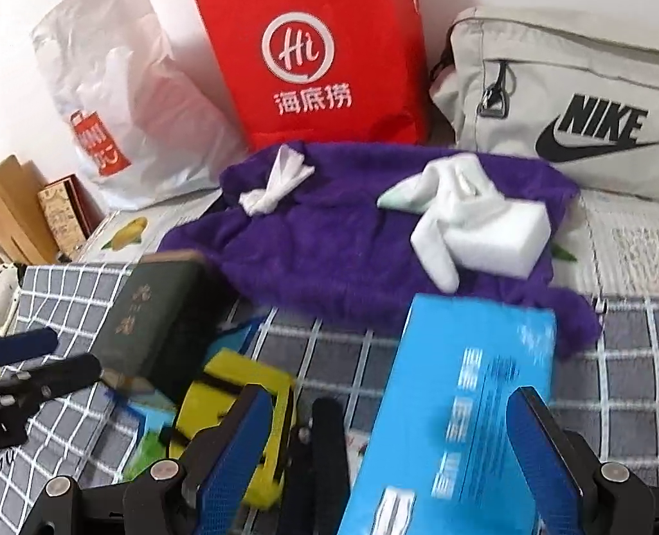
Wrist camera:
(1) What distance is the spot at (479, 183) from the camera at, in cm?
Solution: About 28.4 cm.
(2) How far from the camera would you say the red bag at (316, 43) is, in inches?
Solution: About 14.8 in.
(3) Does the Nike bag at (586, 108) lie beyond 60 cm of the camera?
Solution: No.
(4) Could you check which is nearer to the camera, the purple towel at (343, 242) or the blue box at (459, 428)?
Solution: The blue box.
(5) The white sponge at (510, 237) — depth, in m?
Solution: About 0.249 m.
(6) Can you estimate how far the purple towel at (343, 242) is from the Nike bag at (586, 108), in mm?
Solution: About 272 mm.
